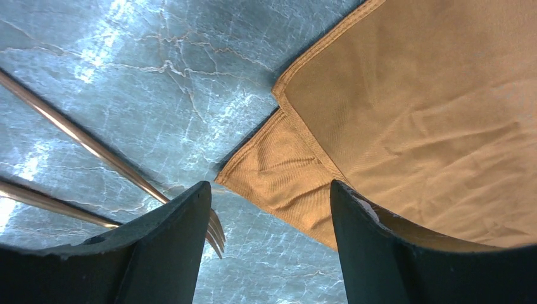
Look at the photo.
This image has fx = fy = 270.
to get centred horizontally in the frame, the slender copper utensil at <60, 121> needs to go right.
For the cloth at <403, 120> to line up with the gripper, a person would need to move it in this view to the left.
